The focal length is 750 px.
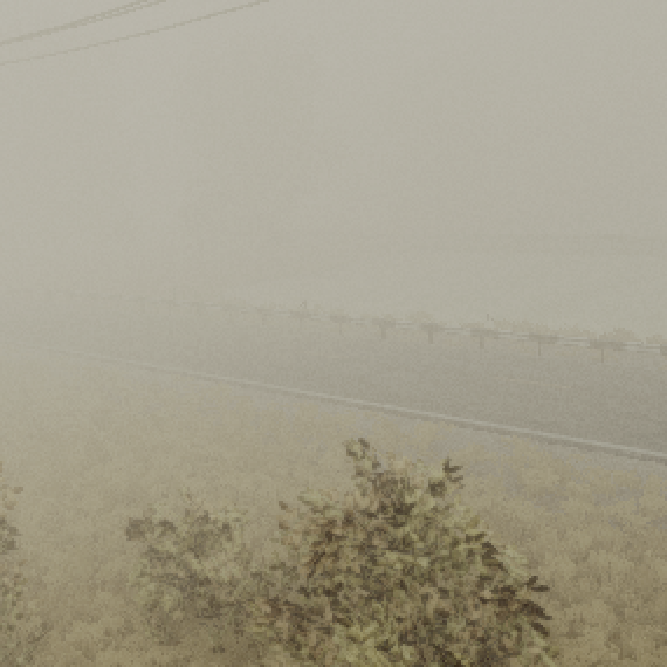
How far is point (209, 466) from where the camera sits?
695 inches

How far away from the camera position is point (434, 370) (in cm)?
2465

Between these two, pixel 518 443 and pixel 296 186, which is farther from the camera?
pixel 296 186

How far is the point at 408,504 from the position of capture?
869cm

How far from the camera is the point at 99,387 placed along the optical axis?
2396cm

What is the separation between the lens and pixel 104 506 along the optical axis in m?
15.2

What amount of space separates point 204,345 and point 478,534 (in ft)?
72.5

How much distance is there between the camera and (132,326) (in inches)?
1312

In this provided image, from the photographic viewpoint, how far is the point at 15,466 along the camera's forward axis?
17885mm

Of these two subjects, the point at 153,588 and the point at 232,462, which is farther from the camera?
the point at 232,462

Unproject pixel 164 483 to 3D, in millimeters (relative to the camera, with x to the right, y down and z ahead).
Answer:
(-4040, 3493, 17395)

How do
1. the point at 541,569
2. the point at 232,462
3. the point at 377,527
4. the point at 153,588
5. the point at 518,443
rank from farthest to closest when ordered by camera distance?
the point at 518,443 > the point at 232,462 > the point at 541,569 > the point at 153,588 > the point at 377,527

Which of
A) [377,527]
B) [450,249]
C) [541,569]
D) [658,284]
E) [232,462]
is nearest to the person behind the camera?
[377,527]

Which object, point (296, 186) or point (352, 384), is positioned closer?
point (352, 384)

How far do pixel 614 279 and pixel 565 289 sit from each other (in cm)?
505
